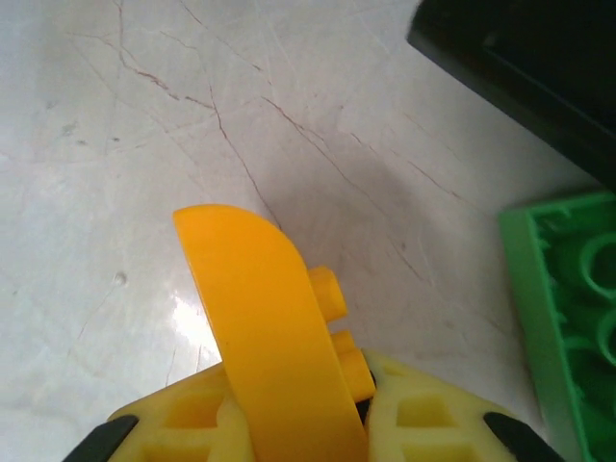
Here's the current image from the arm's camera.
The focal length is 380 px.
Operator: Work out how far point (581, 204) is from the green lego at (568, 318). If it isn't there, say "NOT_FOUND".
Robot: A string stretched from point (581, 204) to the green lego at (568, 318) would measure 2.7 centimeters.
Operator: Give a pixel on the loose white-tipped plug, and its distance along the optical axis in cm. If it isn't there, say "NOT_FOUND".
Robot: NOT_FOUND
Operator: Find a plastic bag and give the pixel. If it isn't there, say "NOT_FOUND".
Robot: NOT_FOUND
